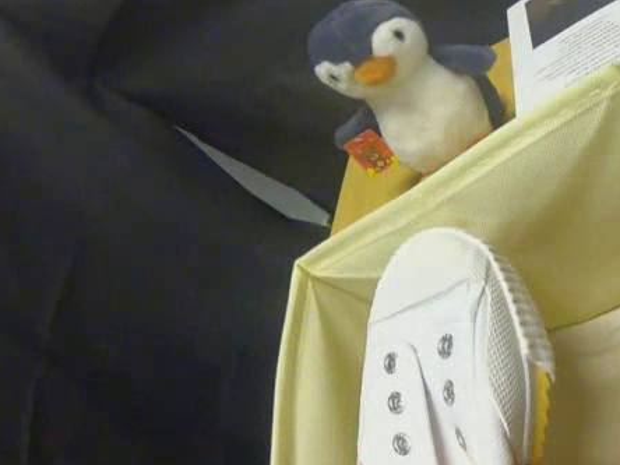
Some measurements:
**Question:** How much further from the camera does point column 348, row 250 appear to be than the cream storage box at column 601, row 180 (cm)? Format: JSON
**Answer:** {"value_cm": 6.7}

**Question:** How much further from the camera does the plush penguin at column 405, row 83 appear to be than the white sneaker at column 447, row 376 (cm)? Format: JSON
**Answer:** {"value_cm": 24.7}

**Question:** How much further from the camera does point column 175, row 264 appear to be than point column 288, row 402 (cm)? Format: JSON
**Answer:** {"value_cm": 64.2}

**Question:** How much further from the camera does point column 162, row 60 appear to be than point column 386, row 200 (cm)? Format: JSON
**Answer:** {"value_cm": 27.9}

**Question:** How much further from the camera does point column 602, row 16 appear to be than point column 317, row 455 (cm)? Format: JSON
**Answer:** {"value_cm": 10.7}

**Question:** What's the distance between the plush penguin at column 405, row 83 and the white sneaker at column 447, row 376 (cm)? Format: JSON
**Answer:** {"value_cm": 32.3}

**Question:** Give the 3D distance separating the cream storage box at column 601, row 180 and point column 288, row 402. In cm, please. Format: JSON
**Answer:** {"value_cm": 17.1}

